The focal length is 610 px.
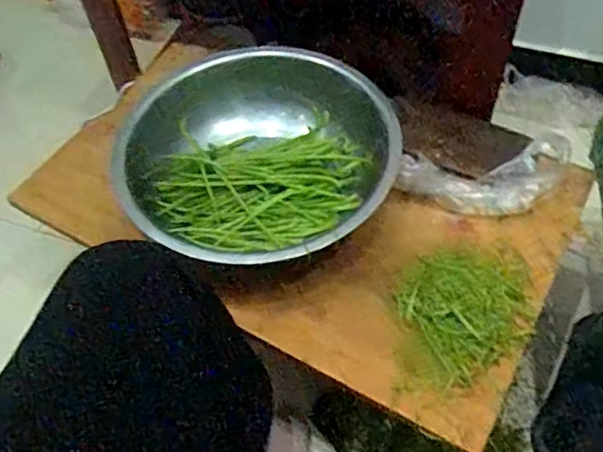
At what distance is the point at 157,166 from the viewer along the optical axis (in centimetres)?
75.7

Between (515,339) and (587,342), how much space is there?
0.275m

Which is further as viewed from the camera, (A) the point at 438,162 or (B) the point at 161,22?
(B) the point at 161,22

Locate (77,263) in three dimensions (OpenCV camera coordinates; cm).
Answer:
(-20.1, 3.3, 55.6)

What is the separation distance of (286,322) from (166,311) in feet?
0.428

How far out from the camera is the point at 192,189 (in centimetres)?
75.2

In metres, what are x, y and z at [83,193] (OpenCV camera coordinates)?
(-0.286, -0.042, 0.809)

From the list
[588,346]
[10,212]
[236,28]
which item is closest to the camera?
[588,346]

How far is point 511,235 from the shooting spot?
29.21 inches

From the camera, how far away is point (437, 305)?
670mm

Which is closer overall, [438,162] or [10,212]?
[438,162]

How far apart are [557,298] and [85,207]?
0.699 m

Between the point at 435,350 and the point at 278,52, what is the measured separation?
0.423m

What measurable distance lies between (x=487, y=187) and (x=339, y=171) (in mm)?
180

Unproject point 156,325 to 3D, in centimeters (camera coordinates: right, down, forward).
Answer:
(-14.9, 10.2, 63.2)

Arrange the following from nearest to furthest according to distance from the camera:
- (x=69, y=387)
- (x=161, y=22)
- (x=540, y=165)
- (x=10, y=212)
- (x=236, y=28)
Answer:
(x=69, y=387) < (x=540, y=165) < (x=10, y=212) < (x=161, y=22) < (x=236, y=28)

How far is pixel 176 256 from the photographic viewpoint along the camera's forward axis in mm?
624

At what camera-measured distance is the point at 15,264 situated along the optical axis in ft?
3.603

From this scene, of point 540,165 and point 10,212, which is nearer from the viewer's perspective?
point 540,165

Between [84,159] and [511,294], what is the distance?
55.5 cm

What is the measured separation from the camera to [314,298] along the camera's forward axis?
0.691 meters

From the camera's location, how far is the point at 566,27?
1078 millimetres

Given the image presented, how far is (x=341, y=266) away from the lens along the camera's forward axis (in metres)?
0.716
